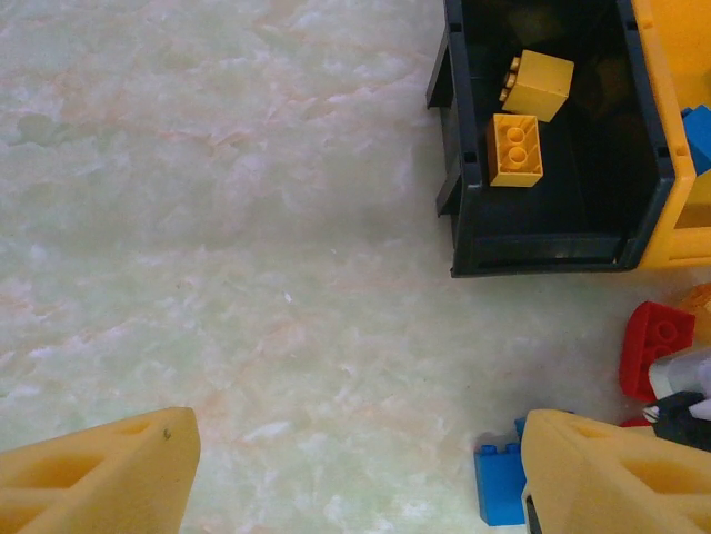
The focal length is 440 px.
Of the spot at (49, 177) and the black bin at pixel (533, 253), the shallower in depth is the black bin at pixel (533, 253).
Along the camera's viewing axis, the spot at (60, 409) is 11 inches out.
From the black bin at pixel (533, 253) to the spot at (49, 177) it is 14 inches.
In this image, the depth of the spot at (129, 188) is roughly 13 inches.
